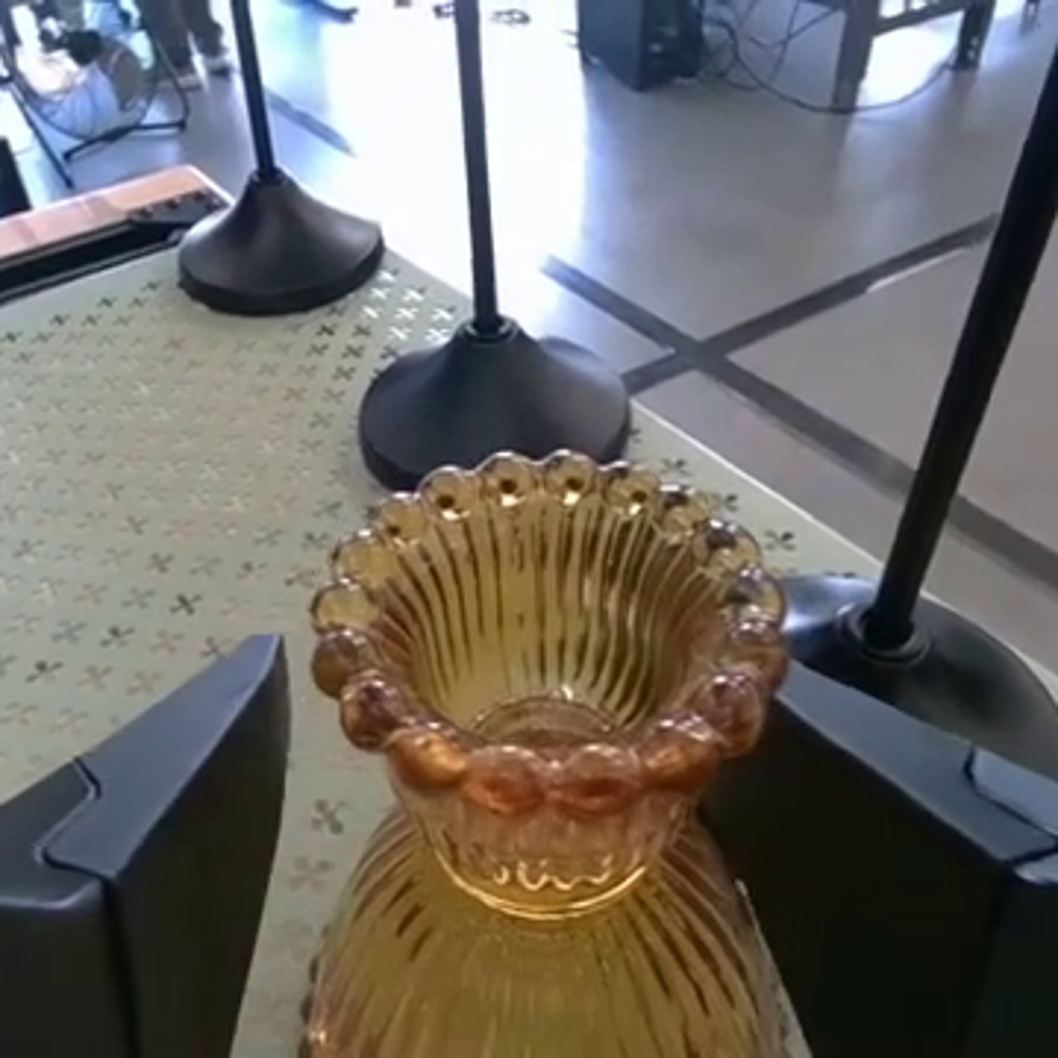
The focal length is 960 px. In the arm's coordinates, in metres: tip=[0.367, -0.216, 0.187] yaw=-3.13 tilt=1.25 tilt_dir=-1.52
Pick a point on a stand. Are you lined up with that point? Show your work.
Stand: at (891, 645)
Spot straight below the gripper: (514, 687)
Gap right in the picture ≈ 0.059 m
Gap up in the picture ≈ 0.030 m
Picture right, in the arm's axes = (cos(yaw), sin(yaw)) = (cos(-3.13), sin(-3.13)) = (-1.000, -0.012)
Picture up, in the arm's axes = (-sin(yaw), cos(yaw)) = (0.012, -1.000)
Move = gap right × picture right + gap up × picture up = 0.059 × (-1.000, -0.012) + 0.030 × (0.012, -1.000) = (-0.059, -0.031) m
Goal = tip + move = (0.367, -0.216) + (-0.059, -0.031) = (0.308, -0.247) m
Distance to move = √((-0.059)² + (-0.031)²) = 0.067 m
Lined up (within 0.02 m)? 0.067 ≥ 0.02, so no
